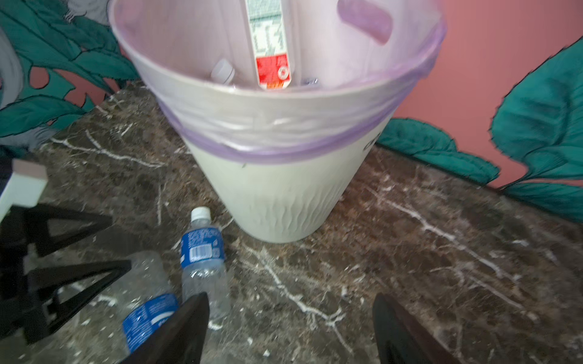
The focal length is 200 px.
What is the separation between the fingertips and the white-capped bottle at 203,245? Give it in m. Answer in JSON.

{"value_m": 0.243}

